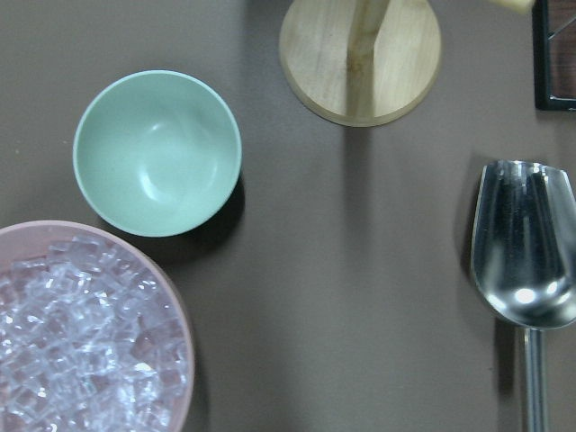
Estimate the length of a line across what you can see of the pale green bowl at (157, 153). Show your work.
Actual size ≈ 13.4 cm
Edge pixels: (73, 153), (240, 153)
Size in the image = 240 - 73 = 167 px
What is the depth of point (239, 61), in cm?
39.6
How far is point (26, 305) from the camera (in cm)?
32.3
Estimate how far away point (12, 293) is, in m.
0.32
